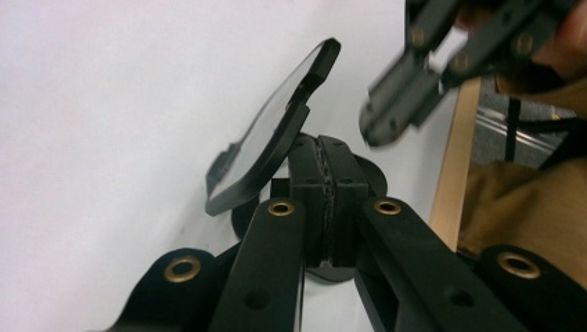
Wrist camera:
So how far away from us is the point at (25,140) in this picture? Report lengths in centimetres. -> 24 centimetres
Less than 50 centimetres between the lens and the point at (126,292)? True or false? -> True
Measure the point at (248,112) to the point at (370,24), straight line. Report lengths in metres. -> 0.20 metres
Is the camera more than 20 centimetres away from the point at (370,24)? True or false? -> True
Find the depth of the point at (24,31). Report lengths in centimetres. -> 30 centimetres
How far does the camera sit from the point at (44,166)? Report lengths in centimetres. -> 24 centimetres
